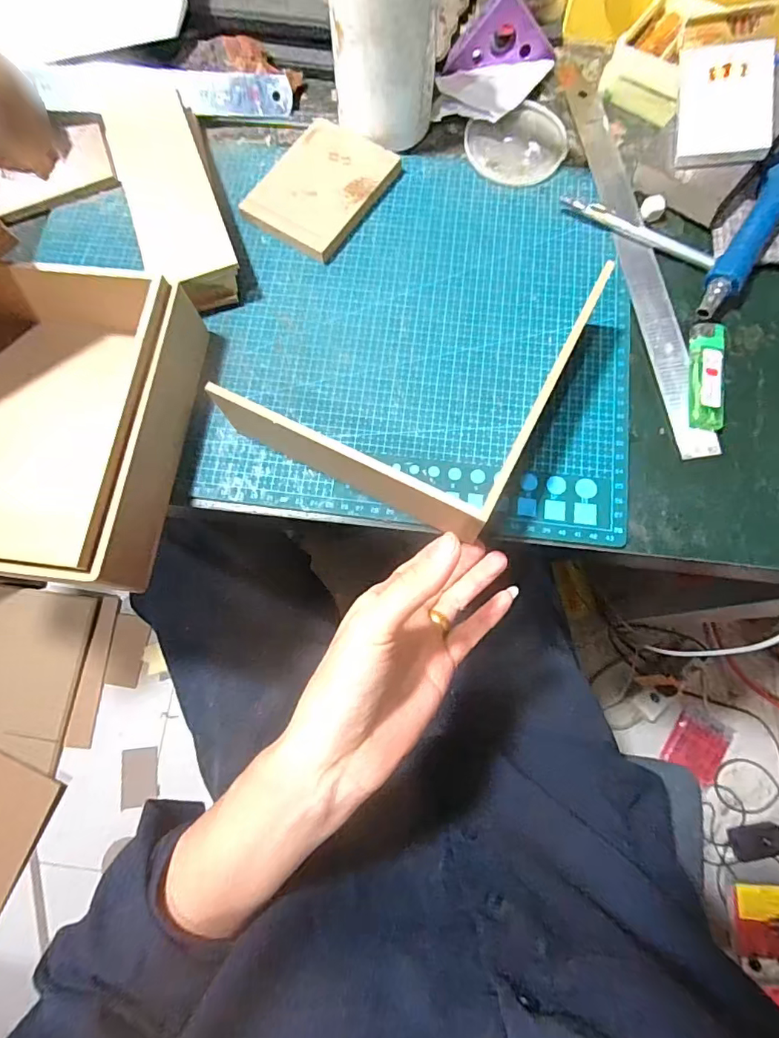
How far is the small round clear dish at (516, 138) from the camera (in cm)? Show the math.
Edge pixels: (463, 143), (569, 143)
Real size ≈ 8.2 cm
Apparent size = 569 - 463 = 106 px
Focal length ≈ 500 px
Distance from the camera = focal length × real size / apparent size = 500 × 8.2 / 106 = 38.7 cm
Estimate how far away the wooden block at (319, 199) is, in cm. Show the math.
Edge pixels: (361, 136), (279, 239)
Real size ≈ 10.0 cm
Apparent size = √((361 - 279)² + (239 - 136)²) = 132 px
Distance from the camera = focal length × real size / apparent size = 500 × 10.0 / 132 = 37.9 cm
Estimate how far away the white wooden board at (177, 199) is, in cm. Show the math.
Edge pixels: (139, 89), (203, 311)
Real size ≈ 16.8 cm
Apparent size = √((203 - 139)² + (311 - 89)²) = 231 px
Distance from the camera = focal length × real size / apparent size = 500 × 16.8 / 231 = 36.4 cm
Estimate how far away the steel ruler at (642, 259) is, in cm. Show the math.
Edge pixels: (569, 61), (701, 457)
Real size ≈ 31.0 cm
Apparent size = √((701 - 569)² + (457 - 61)²) = 417 px
Distance from the camera = focal length × real size / apparent size = 500 × 31.0 / 417 = 37.2 cm
